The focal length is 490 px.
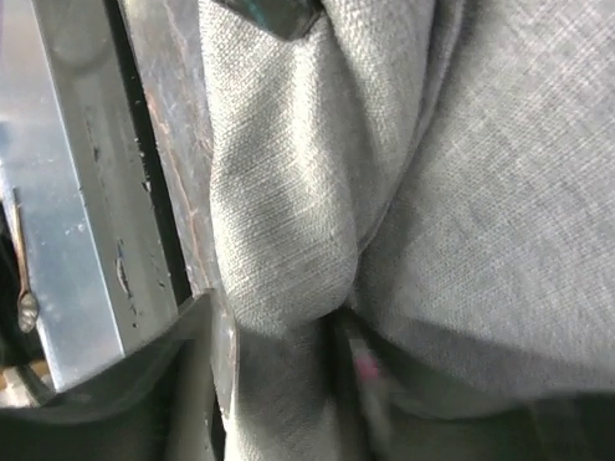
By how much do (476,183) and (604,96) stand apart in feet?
0.10

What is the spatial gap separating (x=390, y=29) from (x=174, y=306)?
0.677ft

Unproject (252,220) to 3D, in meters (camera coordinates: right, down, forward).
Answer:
(-0.013, -0.002, 0.117)

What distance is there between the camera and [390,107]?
10.4cm

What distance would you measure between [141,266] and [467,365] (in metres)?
0.21

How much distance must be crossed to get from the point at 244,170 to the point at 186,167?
0.11m

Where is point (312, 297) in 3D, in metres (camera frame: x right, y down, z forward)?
(0.001, 0.017, 0.122)

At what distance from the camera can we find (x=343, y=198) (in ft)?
0.38

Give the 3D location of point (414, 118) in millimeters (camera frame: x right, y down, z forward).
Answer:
(23, -25, 110)

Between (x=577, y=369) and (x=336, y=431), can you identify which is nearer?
(x=577, y=369)

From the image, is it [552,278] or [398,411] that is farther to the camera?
[552,278]

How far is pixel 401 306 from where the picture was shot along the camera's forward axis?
133mm

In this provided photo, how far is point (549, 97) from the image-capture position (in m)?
0.09

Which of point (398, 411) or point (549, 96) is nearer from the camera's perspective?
point (398, 411)

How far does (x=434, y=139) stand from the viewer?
0.11m

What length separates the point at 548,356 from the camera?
10.4 centimetres

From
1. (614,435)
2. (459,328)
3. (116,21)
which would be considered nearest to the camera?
(614,435)

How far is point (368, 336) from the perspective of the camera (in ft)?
0.36

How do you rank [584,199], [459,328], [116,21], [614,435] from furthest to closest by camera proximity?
[116,21], [459,328], [584,199], [614,435]

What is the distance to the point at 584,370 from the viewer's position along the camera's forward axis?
99 mm

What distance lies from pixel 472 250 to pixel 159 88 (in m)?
0.16

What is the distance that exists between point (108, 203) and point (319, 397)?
0.22 meters

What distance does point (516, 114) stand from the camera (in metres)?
0.10
